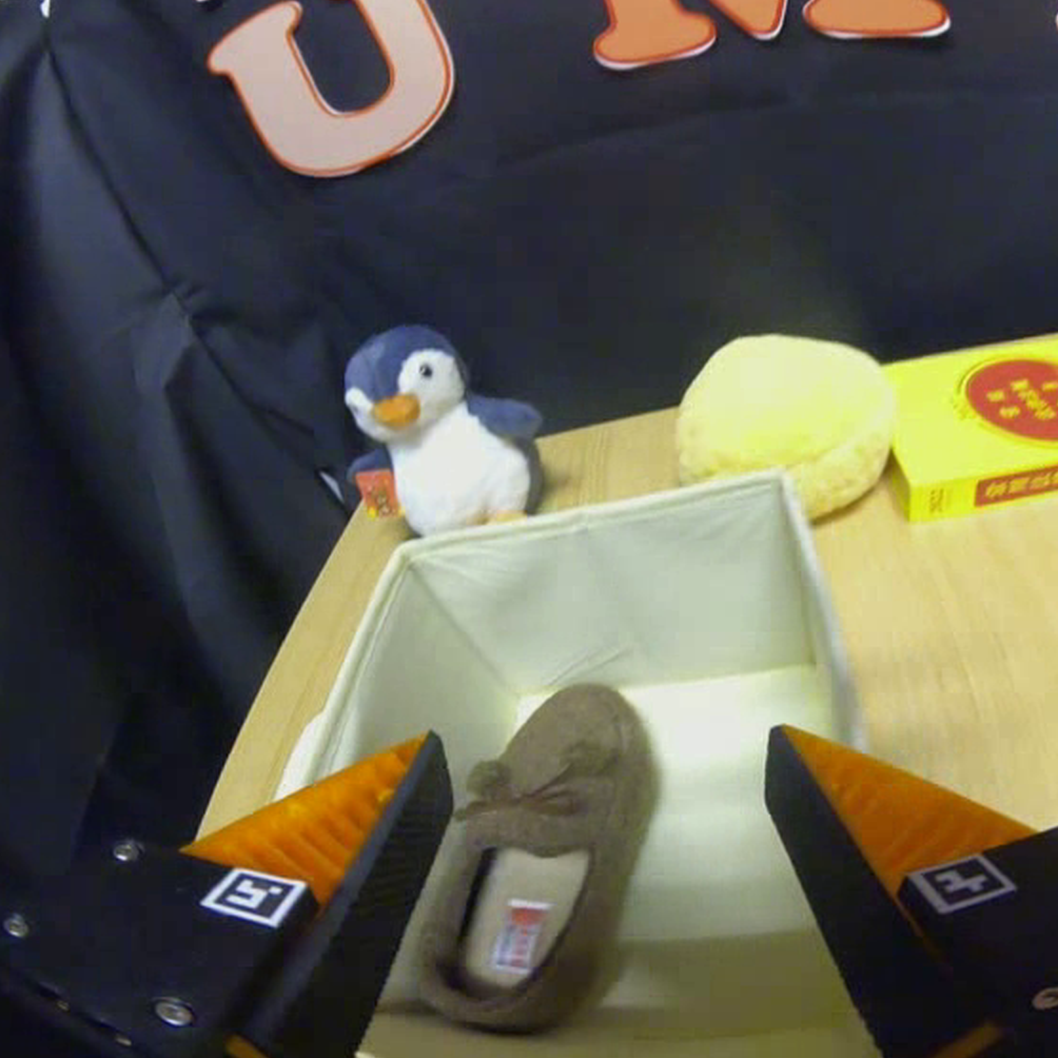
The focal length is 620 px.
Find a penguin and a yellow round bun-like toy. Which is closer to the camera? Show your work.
Penguin: pixel (457, 438), depth ≈ 50.6 cm
Yellow round bun-like toy: pixel (786, 404), depth ≈ 38.5 cm
Comparison: 38.5 < 50.6
Closer: yellow round bun-like toy
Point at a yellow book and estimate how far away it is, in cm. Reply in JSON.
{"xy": [1039, 413], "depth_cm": 39.8}
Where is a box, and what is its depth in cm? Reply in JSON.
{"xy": [651, 594], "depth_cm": 30.5}
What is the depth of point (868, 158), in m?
0.49
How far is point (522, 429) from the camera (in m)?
0.52
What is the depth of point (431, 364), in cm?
47.2
